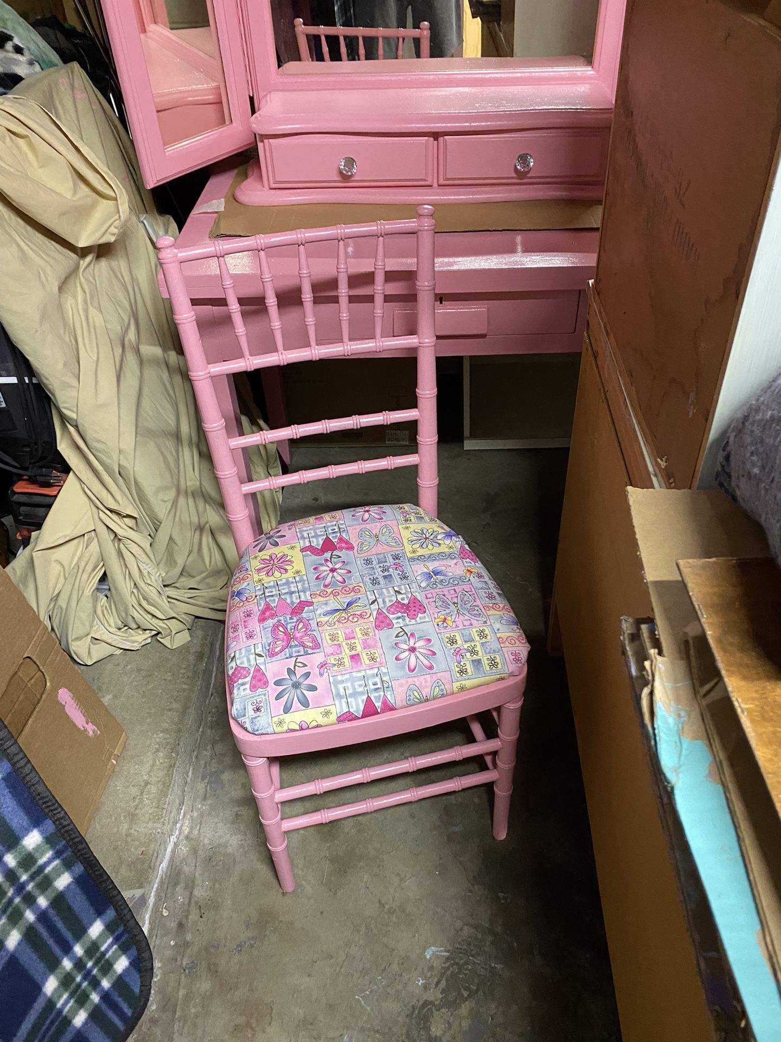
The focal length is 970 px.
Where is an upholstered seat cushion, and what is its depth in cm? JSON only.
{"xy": [362, 620], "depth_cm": 137.2}
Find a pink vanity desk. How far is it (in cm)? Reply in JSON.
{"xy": [468, 293], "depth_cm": 160.4}
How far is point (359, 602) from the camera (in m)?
1.40
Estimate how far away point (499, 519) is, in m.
2.20
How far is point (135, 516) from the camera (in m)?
1.81
